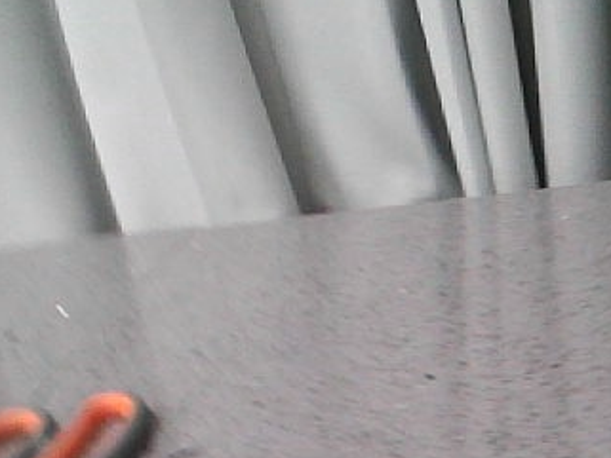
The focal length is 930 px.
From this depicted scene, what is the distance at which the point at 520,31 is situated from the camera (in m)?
0.612

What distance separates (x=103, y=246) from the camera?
0.652 m

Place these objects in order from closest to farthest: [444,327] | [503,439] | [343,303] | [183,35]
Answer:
[503,439]
[444,327]
[343,303]
[183,35]

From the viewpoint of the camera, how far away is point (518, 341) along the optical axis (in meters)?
0.392

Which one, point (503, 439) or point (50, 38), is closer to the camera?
point (503, 439)

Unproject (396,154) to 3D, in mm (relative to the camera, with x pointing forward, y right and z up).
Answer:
(661, 65, 53)

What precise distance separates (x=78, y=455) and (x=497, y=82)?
36.9cm

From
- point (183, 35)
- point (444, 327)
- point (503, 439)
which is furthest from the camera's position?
point (183, 35)

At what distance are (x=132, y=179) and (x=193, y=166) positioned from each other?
51 mm

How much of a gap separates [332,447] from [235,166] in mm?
335

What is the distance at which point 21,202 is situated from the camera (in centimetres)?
68.8

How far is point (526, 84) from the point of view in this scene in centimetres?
62.3

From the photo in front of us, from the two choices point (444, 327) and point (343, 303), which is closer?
point (444, 327)

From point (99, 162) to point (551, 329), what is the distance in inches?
16.08

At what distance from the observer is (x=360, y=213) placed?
620mm

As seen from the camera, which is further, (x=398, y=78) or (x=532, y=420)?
(x=398, y=78)

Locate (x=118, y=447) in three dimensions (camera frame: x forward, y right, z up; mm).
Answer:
(355, -70, -83)

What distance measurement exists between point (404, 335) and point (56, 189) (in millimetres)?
356

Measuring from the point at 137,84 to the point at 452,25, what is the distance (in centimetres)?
21.0

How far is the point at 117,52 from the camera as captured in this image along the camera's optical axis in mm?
635

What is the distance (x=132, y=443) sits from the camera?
1.184 ft

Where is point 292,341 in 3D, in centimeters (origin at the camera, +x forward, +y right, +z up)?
(44.1, -0.6, -5.3)

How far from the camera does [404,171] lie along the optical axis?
26.19 inches
